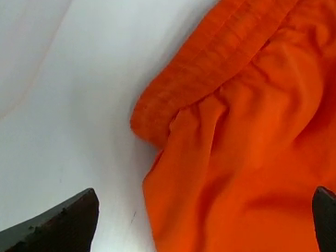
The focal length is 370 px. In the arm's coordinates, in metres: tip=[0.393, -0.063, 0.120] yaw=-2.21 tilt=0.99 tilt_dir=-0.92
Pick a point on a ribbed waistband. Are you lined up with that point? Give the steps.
Ribbed waistband: at (233, 16)
Where the gripper would land, going straight down: (157, 186)
Offset right in the image ≈ 0.058 m
Offset up in the image ≈ 0.114 m
Image right, in the arm's axes = (cos(yaw), sin(yaw)) = (cos(-2.21), sin(-2.21)) = (-0.597, -0.803)
Image up, in the arm's axes = (-sin(yaw), cos(yaw)) = (0.803, -0.597)
Move = offset right * image right + offset up * image up = 0.058 * (-0.597, -0.803) + 0.114 * (0.803, -0.597) = (0.057, -0.115) m
New position = tip + move = (0.393, -0.063) + (0.057, -0.115) = (0.450, -0.178) m
Distance to move = sqrt(0.057^2 + (-0.115)^2) = 0.128 m
Lined up (within 0.02 m)? 0.128 >= 0.02, so no
